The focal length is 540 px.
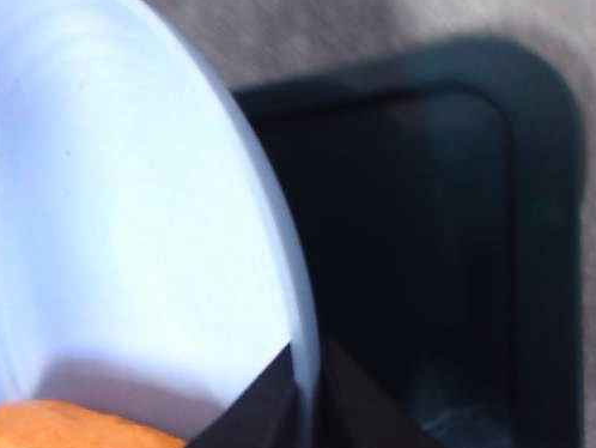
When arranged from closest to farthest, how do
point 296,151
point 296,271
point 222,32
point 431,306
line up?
1. point 296,271
2. point 431,306
3. point 296,151
4. point 222,32

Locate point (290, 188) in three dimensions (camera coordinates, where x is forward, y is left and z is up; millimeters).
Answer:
(154, 2, 10)

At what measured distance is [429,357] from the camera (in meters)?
0.127

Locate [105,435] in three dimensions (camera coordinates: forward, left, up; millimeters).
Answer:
(161, 57, -62)

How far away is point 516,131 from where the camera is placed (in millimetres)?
114

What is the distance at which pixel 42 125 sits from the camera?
0.188 meters

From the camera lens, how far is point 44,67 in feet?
0.575

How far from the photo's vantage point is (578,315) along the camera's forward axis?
0.107 meters

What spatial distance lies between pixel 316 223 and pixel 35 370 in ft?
0.435

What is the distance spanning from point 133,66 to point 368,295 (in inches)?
3.54

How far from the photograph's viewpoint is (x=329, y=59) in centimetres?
14.7

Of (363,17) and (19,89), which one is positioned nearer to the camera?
(363,17)

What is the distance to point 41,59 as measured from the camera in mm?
174

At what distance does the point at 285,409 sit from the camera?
88mm

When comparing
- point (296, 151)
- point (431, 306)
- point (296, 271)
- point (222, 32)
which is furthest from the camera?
point (222, 32)

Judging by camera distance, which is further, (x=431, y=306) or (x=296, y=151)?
(x=296, y=151)

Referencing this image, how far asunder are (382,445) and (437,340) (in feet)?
0.178

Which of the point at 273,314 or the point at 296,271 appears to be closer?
the point at 296,271

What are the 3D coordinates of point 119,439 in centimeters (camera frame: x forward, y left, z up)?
(16.0, 5.2, -6.3)

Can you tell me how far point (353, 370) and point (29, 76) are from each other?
0.148m

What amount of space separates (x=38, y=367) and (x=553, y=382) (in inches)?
7.07

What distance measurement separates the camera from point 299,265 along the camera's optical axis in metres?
0.097
